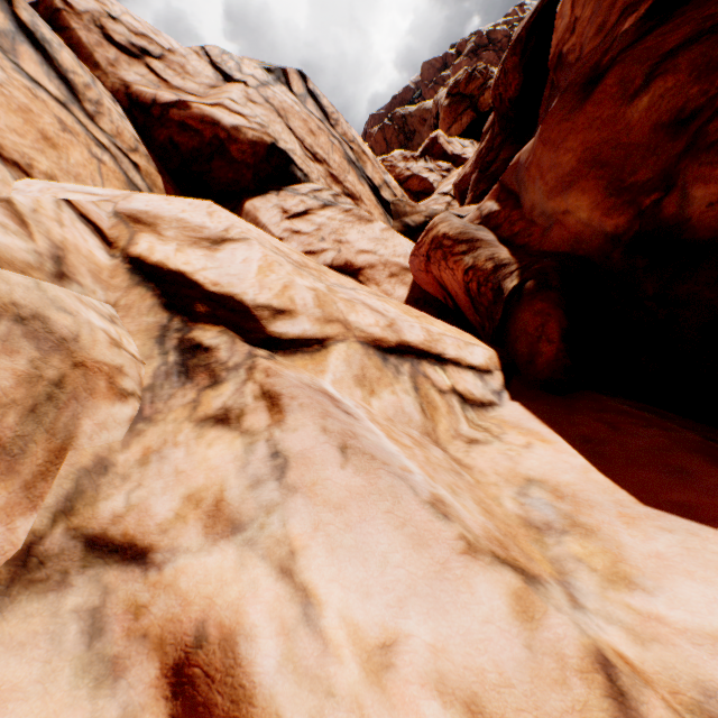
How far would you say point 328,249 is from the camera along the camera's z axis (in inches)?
482

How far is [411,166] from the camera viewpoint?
3466cm

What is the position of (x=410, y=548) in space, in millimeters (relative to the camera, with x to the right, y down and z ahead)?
(352, 1302, 2473)

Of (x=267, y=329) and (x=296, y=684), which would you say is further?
(x=267, y=329)

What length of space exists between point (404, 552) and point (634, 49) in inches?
296

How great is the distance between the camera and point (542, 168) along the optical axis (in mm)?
6895

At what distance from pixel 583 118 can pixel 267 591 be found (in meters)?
7.76

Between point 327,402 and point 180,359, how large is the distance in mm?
2139

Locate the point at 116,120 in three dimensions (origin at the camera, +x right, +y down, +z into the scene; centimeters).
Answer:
(-782, -768, 1156)

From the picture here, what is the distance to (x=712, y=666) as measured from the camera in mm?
1923

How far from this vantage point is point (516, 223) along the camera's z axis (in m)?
8.09

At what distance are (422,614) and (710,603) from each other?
5.85 feet

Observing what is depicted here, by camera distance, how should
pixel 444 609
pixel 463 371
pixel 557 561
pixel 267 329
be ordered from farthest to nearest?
pixel 463 371 → pixel 267 329 → pixel 557 561 → pixel 444 609

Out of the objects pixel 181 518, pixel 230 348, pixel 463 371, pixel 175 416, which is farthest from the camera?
pixel 463 371

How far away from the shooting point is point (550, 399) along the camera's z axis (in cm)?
550

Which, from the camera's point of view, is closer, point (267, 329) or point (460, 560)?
point (460, 560)

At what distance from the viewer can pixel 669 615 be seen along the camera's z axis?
7.30ft

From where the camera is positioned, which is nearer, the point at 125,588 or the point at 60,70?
the point at 125,588

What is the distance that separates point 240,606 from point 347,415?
1.97 m

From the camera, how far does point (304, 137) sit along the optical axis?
17641 millimetres

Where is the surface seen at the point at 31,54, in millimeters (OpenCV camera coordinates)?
(-8526, -7941, 9359)

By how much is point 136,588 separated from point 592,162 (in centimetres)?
792

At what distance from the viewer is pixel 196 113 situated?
1340cm
